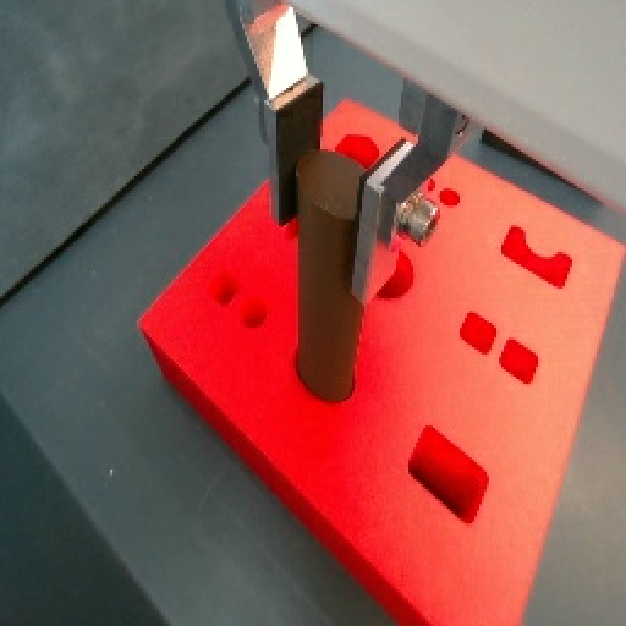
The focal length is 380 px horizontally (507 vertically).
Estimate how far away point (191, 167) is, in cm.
37.9
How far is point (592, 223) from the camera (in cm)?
33.0
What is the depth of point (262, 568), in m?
0.217
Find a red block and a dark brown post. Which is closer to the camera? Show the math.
Red block: at (284, 404), depth: about 20.9 cm
Dark brown post: at (326, 270), depth: about 15.4 cm
Depths: 15.4 < 20.9
Answer: dark brown post
